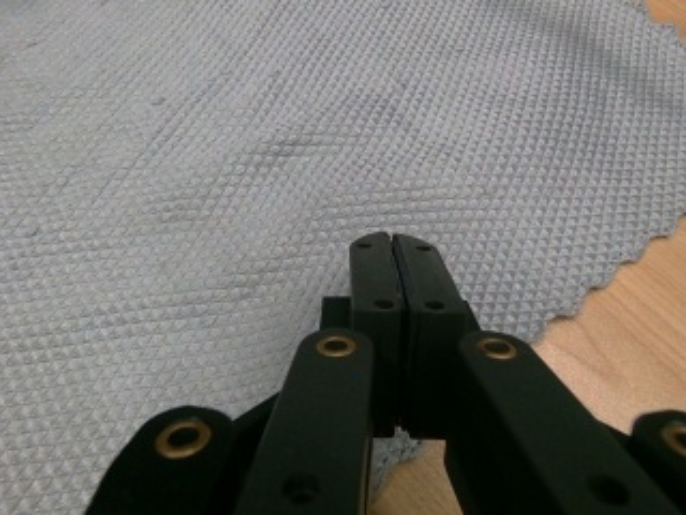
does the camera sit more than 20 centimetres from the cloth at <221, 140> nope
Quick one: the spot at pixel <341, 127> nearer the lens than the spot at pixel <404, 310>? nope
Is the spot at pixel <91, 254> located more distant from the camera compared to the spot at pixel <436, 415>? yep
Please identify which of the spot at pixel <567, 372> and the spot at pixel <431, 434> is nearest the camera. spot at pixel <431, 434>
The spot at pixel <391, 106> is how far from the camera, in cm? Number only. 16.0
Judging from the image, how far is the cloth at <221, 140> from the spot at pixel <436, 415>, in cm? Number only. 11.2
